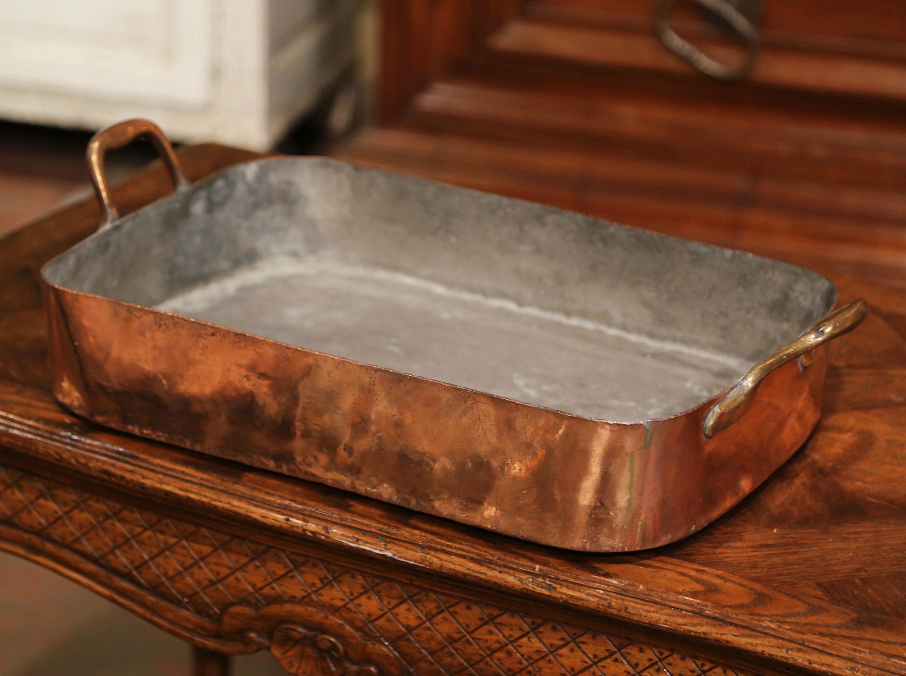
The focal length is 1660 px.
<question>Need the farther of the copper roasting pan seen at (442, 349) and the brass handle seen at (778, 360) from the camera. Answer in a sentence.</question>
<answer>Between the brass handle seen at (778, 360) and the copper roasting pan seen at (442, 349), the one that lies farther from the camera is the copper roasting pan.</answer>
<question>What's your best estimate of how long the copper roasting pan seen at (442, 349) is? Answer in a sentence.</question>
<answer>The longest side of the copper roasting pan seen at (442, 349) is approximately 584 mm.</answer>
